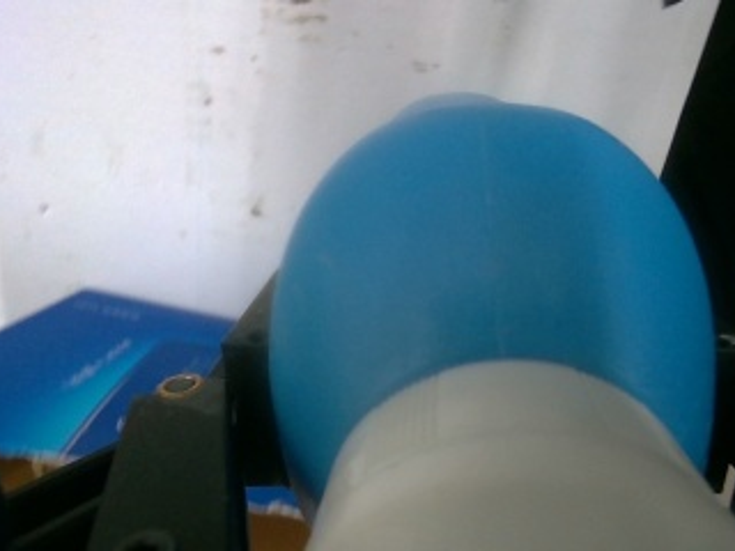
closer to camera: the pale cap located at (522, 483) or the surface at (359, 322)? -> pale cap located at (522, 483)
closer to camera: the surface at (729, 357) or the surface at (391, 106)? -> surface at (729, 357)
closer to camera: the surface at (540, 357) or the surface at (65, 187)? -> surface at (540, 357)
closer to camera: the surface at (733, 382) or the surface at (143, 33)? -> surface at (733, 382)
